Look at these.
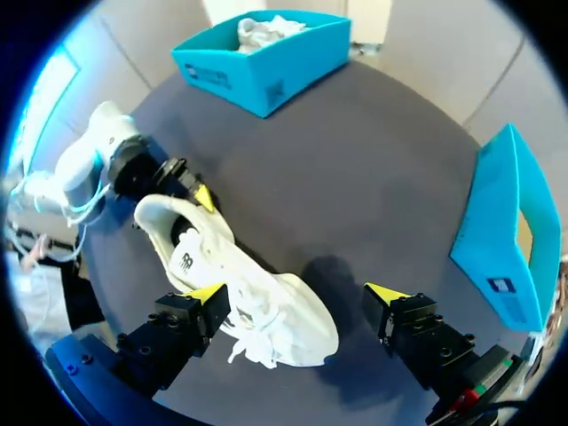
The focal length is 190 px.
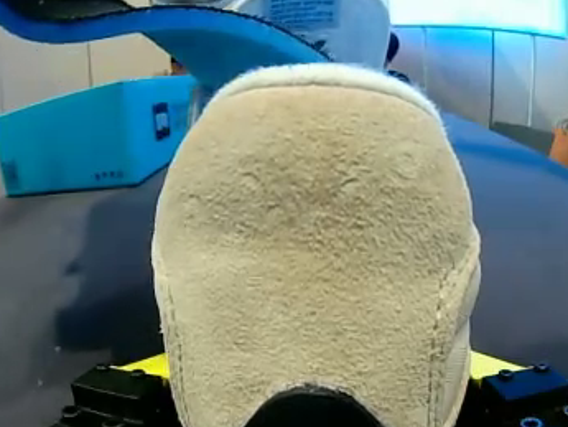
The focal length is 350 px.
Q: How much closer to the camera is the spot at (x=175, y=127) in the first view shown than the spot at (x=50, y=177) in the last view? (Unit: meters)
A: 0.110m
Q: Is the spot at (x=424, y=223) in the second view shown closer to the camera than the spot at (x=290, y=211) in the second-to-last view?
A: Yes
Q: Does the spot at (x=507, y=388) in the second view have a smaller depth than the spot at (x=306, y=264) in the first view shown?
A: Yes
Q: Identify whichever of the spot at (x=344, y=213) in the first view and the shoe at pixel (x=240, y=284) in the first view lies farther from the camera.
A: The spot at (x=344, y=213) in the first view
